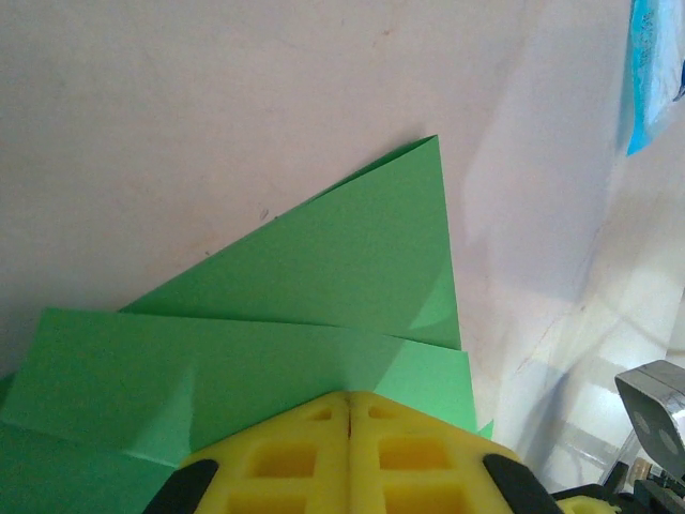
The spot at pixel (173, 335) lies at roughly 61 mm from the camera.
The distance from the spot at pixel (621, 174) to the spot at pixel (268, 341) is 210 mm.
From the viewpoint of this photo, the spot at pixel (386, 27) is 78 mm away.
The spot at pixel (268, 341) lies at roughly 73 mm from the camera.
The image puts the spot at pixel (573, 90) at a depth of 143 mm.
